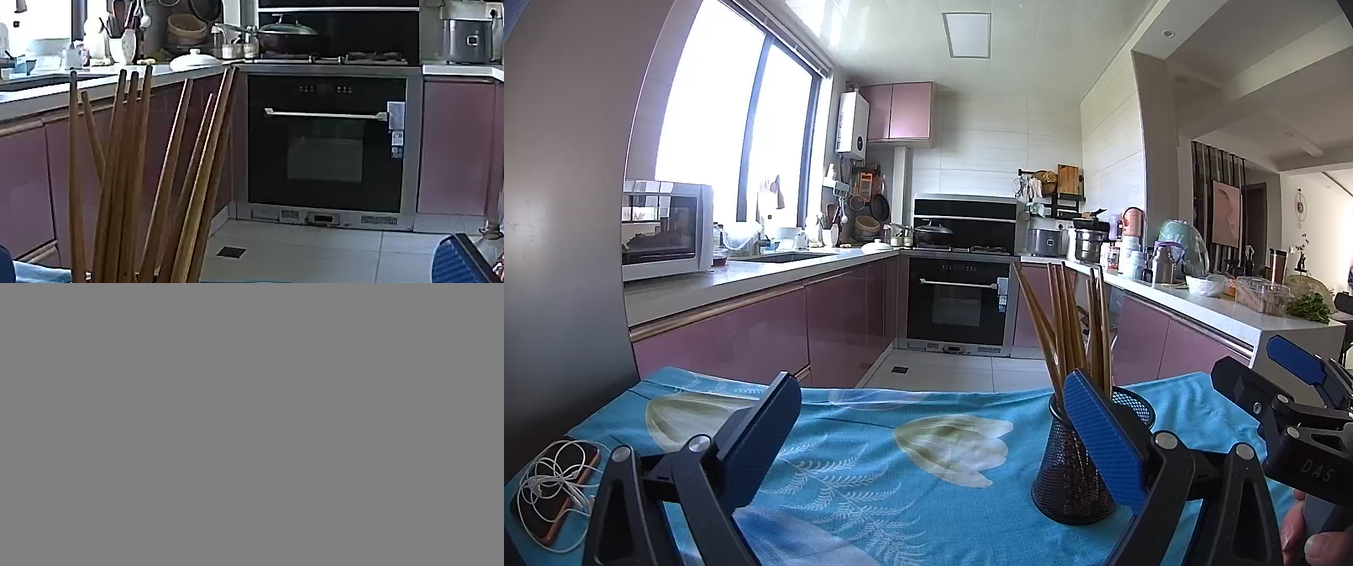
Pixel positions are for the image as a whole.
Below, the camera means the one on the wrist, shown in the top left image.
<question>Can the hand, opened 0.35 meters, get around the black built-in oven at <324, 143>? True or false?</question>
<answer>False.</answer>
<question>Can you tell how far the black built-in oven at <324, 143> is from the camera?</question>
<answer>2.35 meters.</answer>
